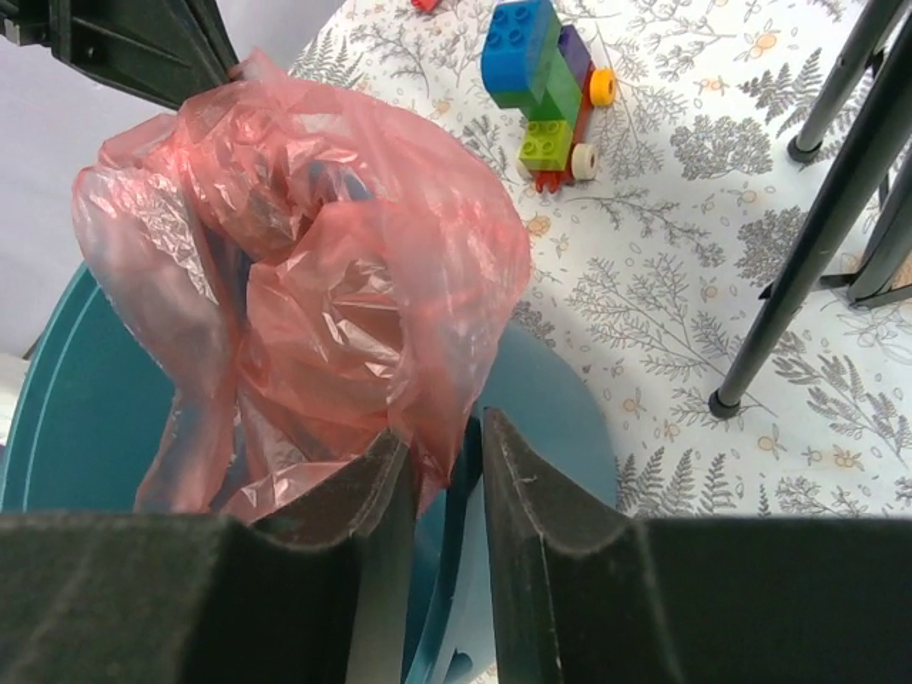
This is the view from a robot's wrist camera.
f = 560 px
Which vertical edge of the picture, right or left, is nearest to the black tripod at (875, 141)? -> right
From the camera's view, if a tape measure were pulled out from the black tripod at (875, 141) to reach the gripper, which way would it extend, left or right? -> left
